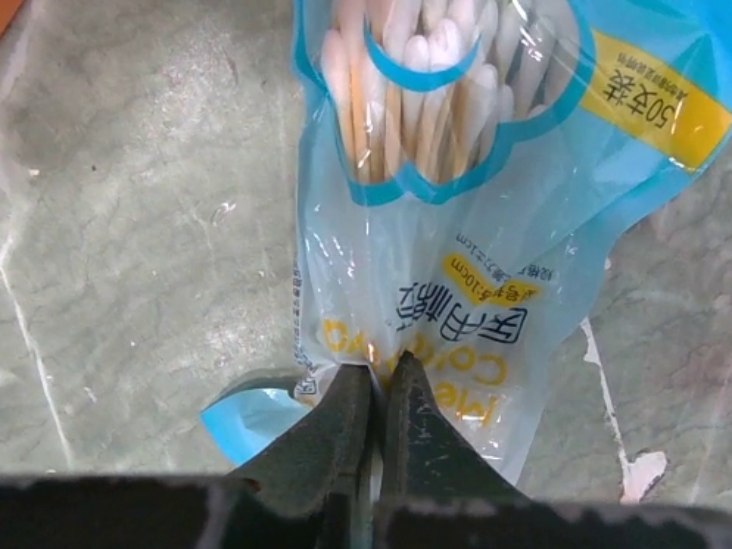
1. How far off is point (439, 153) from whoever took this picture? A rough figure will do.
12 cm
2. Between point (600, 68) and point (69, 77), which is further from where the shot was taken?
point (69, 77)
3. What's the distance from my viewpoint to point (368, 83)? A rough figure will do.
12 cm
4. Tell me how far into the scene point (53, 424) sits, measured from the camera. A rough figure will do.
17 cm
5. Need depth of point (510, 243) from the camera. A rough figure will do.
13 cm
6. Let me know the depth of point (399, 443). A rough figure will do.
9 cm
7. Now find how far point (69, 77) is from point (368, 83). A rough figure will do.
6 cm
